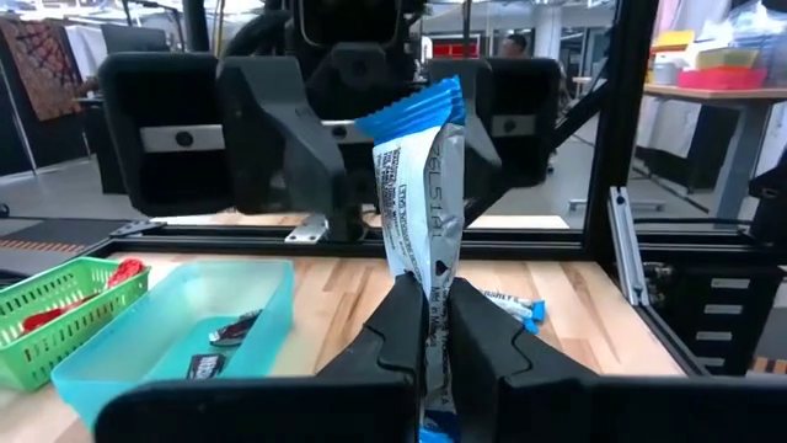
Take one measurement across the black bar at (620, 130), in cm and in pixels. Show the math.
Real size ≈ 4.4 cm
Edge pixels: (598, 127), (635, 133)
Size in pixels = √((635 - 598)² + (133 - 127)²) = 37 px
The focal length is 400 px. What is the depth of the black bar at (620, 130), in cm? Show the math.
Distance = focal length × real size / size in pixels = 400 × 4.4 / 37 = 47.6 cm
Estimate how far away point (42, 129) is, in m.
4.246
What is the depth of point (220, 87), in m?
0.140
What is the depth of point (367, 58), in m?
0.172
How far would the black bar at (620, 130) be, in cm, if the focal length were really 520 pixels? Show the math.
Distance = focal length × real size / size in pixels = 520 × 4.4 / 37 = 61.8 cm
